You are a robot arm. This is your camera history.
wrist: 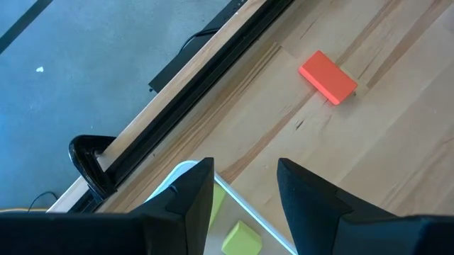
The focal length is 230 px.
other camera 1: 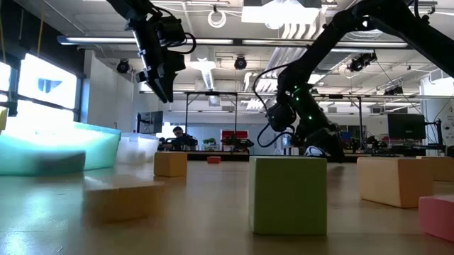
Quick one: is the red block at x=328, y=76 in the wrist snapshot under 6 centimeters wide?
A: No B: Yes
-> B
